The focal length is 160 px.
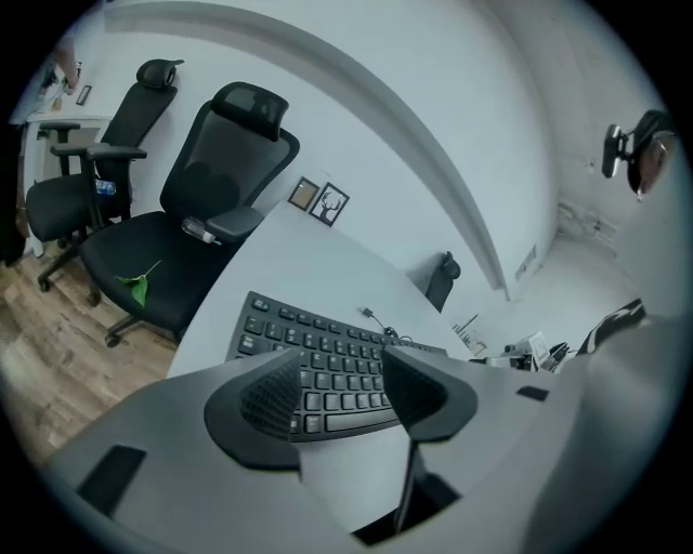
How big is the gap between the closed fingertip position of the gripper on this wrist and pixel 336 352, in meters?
0.070

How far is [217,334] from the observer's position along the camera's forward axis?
0.422 ft

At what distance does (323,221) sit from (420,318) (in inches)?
26.84

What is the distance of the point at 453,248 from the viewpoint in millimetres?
1224

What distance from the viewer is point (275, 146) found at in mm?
521

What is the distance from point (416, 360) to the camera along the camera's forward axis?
0.069 metres

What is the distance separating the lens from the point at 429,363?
0.064 m

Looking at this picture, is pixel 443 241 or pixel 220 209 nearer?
pixel 220 209

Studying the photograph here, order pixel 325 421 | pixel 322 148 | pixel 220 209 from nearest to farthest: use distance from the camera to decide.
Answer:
pixel 325 421 → pixel 220 209 → pixel 322 148

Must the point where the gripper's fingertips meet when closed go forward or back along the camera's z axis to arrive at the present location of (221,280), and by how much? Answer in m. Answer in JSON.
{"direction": "forward", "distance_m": 0.071}

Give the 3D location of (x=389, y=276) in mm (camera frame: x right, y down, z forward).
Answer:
(213, 10, 795)

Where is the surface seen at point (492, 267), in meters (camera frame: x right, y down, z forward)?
(1.686, -0.077, 1.521)

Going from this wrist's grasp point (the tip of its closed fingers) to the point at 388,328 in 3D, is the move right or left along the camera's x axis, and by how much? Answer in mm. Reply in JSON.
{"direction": "right", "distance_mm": 80}

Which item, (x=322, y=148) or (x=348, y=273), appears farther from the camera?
(x=322, y=148)

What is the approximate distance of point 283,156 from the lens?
1.794 feet

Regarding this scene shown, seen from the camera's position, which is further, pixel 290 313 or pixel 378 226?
pixel 378 226

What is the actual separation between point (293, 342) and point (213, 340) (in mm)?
78

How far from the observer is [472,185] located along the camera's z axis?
808 mm

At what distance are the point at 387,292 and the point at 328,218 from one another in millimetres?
543

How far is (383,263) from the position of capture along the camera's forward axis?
0.990 metres

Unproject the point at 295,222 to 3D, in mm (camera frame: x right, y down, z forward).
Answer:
(-187, -191, 569)

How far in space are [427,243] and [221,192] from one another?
126.5cm

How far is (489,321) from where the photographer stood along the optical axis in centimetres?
208.7

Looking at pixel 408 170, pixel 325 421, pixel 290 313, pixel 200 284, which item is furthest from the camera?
pixel 408 170

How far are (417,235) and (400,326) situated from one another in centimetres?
86.4

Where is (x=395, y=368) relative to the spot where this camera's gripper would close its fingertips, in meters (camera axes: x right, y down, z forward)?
(0.019, -0.002, -0.030)

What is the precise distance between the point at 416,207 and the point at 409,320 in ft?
2.634
